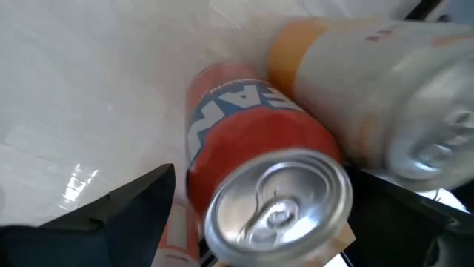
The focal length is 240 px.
How far is the fingertip position from the paler can seen at (385, 81)? (in centimetres) Number only.

6.1

What is the forward (approach-axis) distance from the jaw tips to the orange Fanta can seen at (341, 74)? (in centimetres) Number only.

1.3

With depth held fixed, what translation aligns the gripper with the orange Fanta can seen at (341, 74)? (in centimetres) Number only. Count right and down as positive.

[3.6, -4.2]

